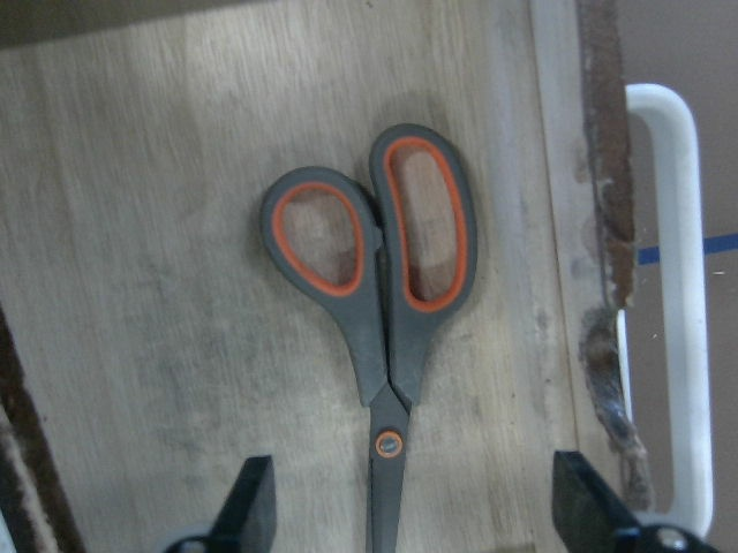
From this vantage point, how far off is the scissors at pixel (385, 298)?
8.6 inches.
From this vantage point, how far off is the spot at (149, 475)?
9.0 inches.
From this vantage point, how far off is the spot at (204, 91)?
8.1 inches.
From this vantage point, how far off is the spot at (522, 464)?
9.1 inches.
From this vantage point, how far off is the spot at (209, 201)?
8.4 inches.
